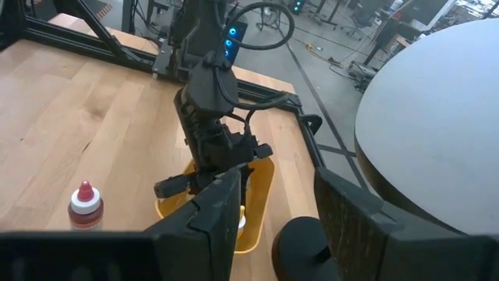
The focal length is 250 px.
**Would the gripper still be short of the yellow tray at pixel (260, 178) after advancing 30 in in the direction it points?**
no

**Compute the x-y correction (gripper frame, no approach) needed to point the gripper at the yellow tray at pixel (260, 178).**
right by 0.4 in, down by 6.7 in

